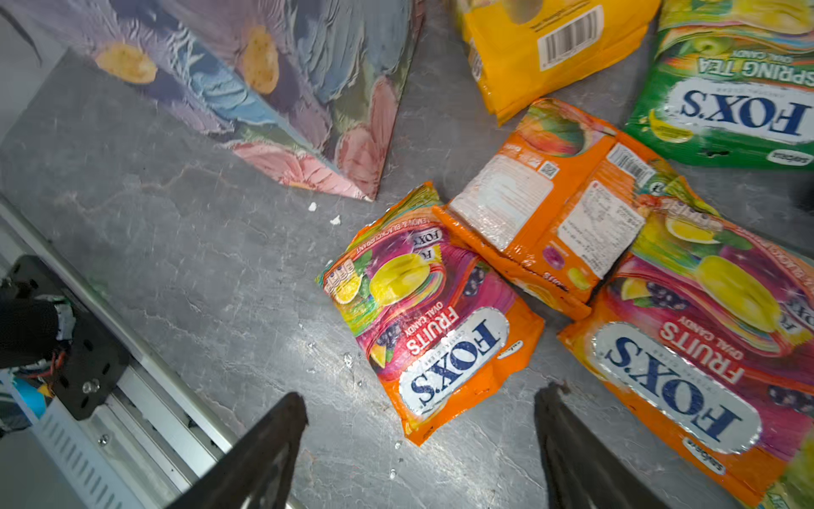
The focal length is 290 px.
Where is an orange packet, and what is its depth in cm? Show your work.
Location: (549, 213)
Edge pixels: (510, 280), (639, 142)
Apparent size = √((639 − 510)² + (280 − 142)²) = 189 px
Physical size ≈ 14.7 cm
Depth = focal length × physical size ÷ apparent size = 290 × 14.7 ÷ 189 = 22.6 cm
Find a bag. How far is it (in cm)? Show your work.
Location: (445, 329)
Edge pixels: (367, 358), (488, 265)
Apparent size = √((488 − 367)² + (358 − 265)²) = 153 px
Physical size ≈ 11.7 cm
Depth = focal length × physical size ÷ apparent size = 290 × 11.7 ÷ 153 = 22.2 cm
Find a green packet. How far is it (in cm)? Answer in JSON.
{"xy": [725, 104], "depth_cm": 21.3}
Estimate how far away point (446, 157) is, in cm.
27.4
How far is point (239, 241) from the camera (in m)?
0.296
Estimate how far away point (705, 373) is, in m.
0.178
